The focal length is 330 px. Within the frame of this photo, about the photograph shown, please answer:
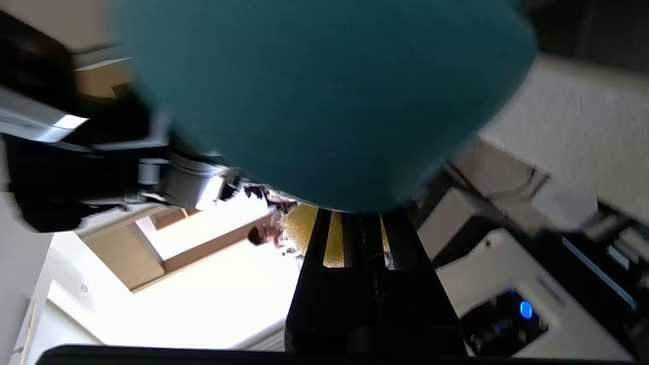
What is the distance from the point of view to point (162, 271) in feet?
12.212

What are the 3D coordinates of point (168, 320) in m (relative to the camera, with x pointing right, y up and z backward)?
(-1.780, -1.535, -3.653)

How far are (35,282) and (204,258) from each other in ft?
5.362

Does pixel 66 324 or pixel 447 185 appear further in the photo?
pixel 66 324

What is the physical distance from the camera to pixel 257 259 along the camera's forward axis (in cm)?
396.6

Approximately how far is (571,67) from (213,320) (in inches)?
165.55

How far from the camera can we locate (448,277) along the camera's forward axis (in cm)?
34.5

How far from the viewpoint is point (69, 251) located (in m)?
2.948

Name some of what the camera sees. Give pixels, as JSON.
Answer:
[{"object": "sponge", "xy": [298, 222]}, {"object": "bowl", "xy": [324, 101]}]

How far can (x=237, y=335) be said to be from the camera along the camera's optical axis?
12.843 feet

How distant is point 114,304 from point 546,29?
13.636 feet

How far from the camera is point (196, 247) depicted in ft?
13.440

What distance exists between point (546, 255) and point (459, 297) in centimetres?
19.3

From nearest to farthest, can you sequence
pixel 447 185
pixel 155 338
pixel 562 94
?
pixel 562 94 → pixel 447 185 → pixel 155 338

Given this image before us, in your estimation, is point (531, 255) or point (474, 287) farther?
point (531, 255)

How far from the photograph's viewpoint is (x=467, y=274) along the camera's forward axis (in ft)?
1.173

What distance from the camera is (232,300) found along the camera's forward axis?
3831mm

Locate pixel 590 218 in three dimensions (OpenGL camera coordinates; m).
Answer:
(0.781, -0.102, -0.957)
